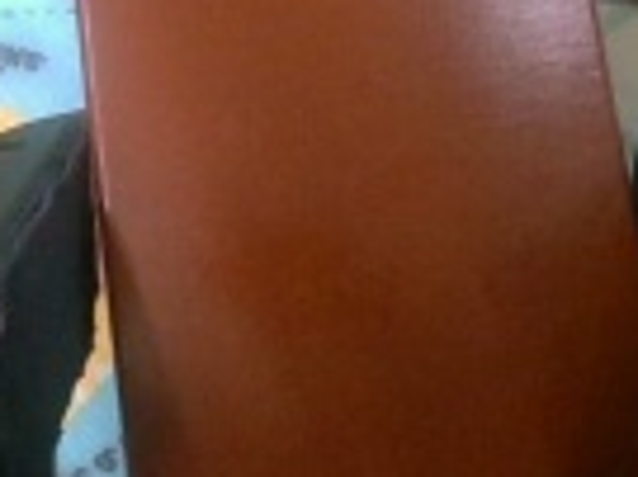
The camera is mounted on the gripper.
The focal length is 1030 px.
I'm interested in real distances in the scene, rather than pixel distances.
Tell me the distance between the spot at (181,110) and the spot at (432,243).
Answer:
0.025 m
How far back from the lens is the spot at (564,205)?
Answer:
0.091 m
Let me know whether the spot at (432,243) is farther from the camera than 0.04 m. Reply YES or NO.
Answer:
YES
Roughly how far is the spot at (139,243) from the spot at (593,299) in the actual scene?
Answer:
0.039 m
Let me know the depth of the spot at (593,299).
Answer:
0.090 m
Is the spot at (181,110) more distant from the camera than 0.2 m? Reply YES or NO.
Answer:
NO
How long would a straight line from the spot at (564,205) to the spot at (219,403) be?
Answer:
0.034 m
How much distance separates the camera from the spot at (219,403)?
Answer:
0.089 m
